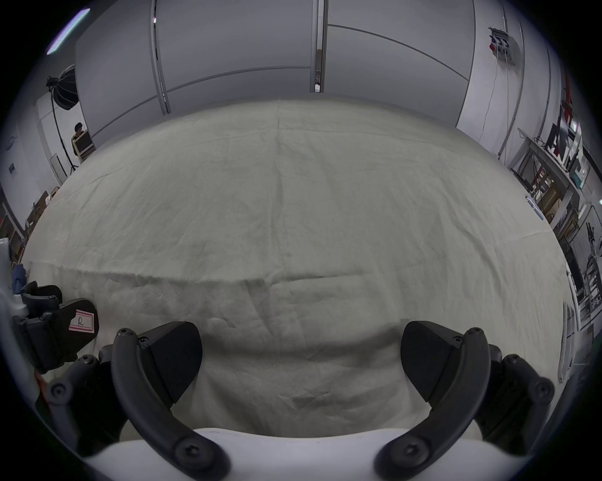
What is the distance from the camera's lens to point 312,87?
0.802m

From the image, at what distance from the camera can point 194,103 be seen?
0.773m

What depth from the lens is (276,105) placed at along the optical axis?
0.335 meters

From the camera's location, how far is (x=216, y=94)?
0.764 meters

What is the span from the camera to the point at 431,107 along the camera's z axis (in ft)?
2.668

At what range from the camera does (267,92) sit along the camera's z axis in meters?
0.808

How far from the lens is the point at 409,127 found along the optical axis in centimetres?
29.5

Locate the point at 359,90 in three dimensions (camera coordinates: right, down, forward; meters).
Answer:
(0.359, -0.919, 0.798)

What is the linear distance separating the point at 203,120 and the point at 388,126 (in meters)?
0.382

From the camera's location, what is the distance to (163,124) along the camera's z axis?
0.340 metres

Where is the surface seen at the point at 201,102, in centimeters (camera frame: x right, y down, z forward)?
(-62.7, -87.2, 78.3)

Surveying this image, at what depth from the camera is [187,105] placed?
773 millimetres

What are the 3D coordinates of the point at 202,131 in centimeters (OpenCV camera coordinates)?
(-17.1, -19.2, 24.2)

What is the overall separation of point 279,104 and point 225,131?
198 millimetres
